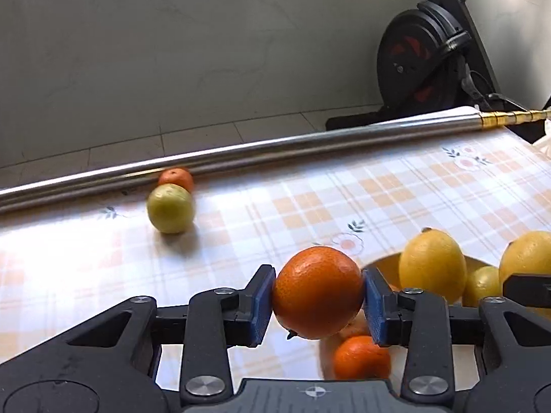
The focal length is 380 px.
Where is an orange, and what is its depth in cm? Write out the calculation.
Position in the image: (319, 286)
Endpoints: (292, 331), (344, 254)
Apparent size = √((344 - 292)² + (331 - 254)²) = 93 px
Actual size ≈ 3.3 cm
Depth = focal length × actual size / apparent size = 380 × 3.3 / 93 = 13.5 cm
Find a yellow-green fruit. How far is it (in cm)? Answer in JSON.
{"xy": [431, 261], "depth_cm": 27.2}
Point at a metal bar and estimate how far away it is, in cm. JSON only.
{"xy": [297, 147], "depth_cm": 45.8}
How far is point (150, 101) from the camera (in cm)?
131.0
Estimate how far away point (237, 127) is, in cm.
149.6
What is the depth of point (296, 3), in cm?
132.3
